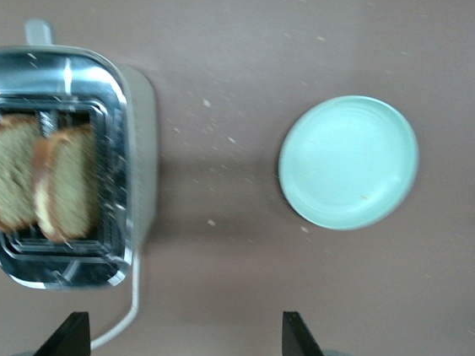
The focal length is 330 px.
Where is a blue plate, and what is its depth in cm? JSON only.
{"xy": [348, 162], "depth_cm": 49.2}
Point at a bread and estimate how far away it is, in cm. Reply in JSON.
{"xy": [1, 147], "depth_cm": 28.3}
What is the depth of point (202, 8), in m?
0.435
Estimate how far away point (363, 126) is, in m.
0.475
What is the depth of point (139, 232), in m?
0.378
